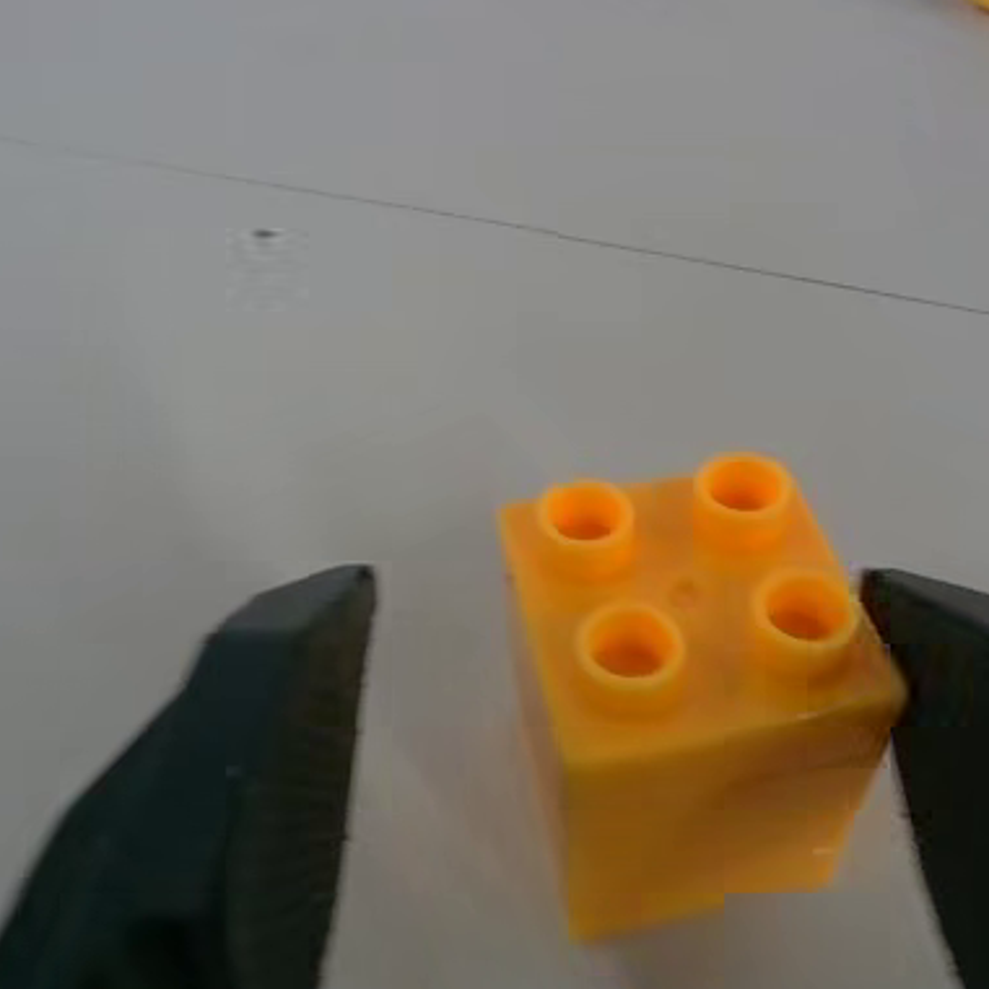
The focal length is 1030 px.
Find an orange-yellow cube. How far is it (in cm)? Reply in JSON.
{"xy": [696, 689], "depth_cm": 9.2}
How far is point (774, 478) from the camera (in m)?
0.103
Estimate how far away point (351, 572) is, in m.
0.110
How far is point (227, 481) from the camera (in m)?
0.169
